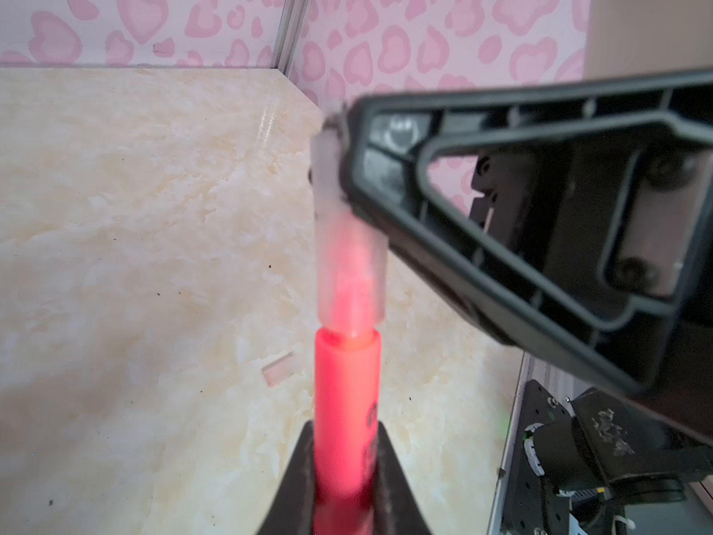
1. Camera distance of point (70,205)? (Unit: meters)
0.277
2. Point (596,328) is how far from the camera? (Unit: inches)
2.5
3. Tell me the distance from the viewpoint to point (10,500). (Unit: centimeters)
16.7
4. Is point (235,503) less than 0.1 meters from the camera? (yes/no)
No
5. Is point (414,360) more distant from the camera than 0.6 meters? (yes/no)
No
